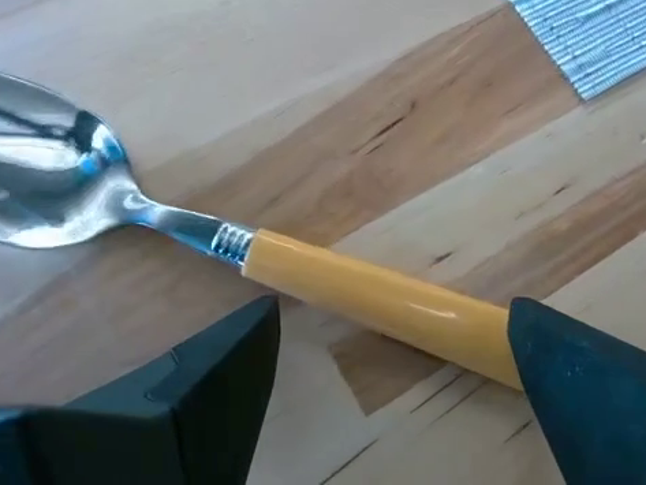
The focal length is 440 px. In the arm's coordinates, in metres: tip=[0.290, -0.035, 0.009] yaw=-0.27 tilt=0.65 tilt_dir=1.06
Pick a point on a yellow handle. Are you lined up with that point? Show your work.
Yellow handle: pixel (374, 301)
Going straight down, the gripper lands at: (401, 320)
Offset right in the image ≈ -0.007 m
Offset up in the image ≈ 0.005 m
Image right, in the arm's axes = (cos(yaw), sin(yaw)) = (cos(-0.27), sin(-0.27)) = (0.964, -0.267)
Image up, in the arm's axes = (-sin(yaw), cos(yaw)) = (0.267, 0.964)
Move = offset right · image right + offset up · image up = -0.007 · (0.964, -0.267) + 0.005 · (0.267, 0.964) = (-0.005, 0.007) m
Target = tip + move = (0.290, -0.035) + (-0.005, 0.007) = (0.285, -0.028) m
Length of the move = √((-0.005)² + 0.007²) = 0.009 m
Lined up (within 0.02 m)? 0.009 < 0.02, so yes
